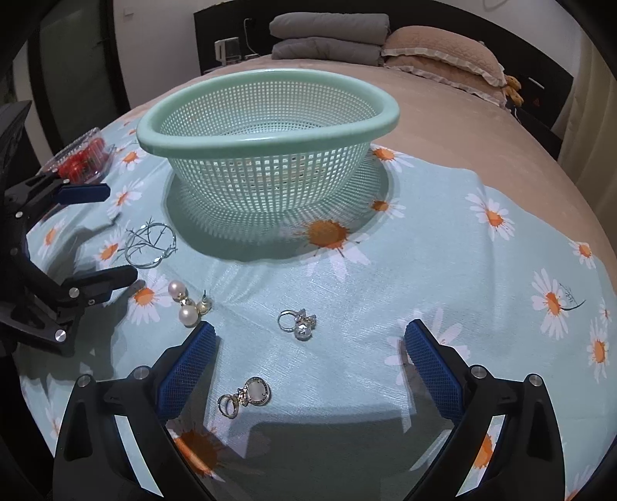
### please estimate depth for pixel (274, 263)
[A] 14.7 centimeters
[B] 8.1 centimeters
A

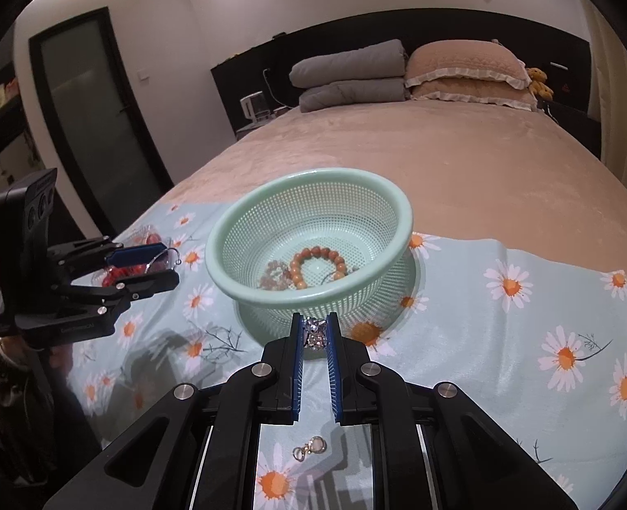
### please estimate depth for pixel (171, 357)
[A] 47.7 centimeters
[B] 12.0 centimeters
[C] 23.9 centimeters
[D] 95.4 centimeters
C

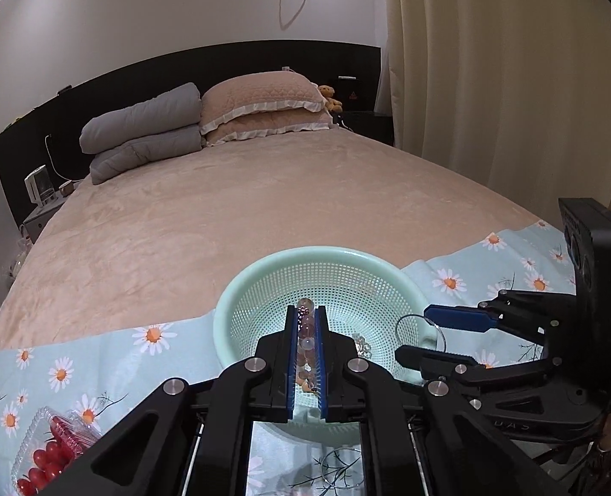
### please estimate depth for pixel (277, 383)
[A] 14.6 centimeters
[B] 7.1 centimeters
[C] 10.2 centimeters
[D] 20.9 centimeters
B

